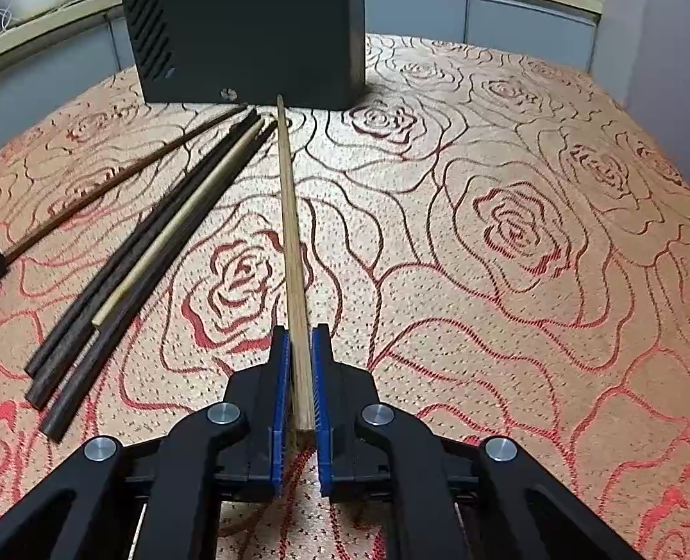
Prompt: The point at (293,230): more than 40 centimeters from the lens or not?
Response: no

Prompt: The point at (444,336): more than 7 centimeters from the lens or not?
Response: yes

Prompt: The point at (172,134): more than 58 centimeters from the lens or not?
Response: no

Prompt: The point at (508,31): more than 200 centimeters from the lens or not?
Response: no

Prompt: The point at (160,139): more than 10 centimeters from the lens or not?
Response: yes

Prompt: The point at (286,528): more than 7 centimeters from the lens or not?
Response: yes

